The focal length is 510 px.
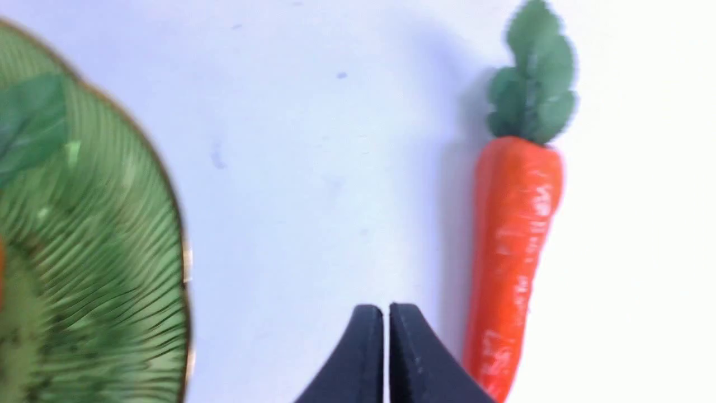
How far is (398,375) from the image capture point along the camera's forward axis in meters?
0.09

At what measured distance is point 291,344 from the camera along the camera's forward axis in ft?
0.74

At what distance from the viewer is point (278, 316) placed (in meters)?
0.23

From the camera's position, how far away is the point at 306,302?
0.23 meters

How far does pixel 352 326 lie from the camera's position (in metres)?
0.10

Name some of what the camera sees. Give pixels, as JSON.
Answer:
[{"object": "green plate", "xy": [100, 234]}]

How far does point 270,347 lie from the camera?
8.80 inches

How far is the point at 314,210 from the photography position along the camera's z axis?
0.761 ft

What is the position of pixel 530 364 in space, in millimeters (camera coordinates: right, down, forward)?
(75, 71, 236)

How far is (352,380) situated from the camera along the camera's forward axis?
0.08 meters

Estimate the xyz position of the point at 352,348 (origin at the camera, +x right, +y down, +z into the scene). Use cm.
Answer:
(-0.3, 2.5, 9.2)
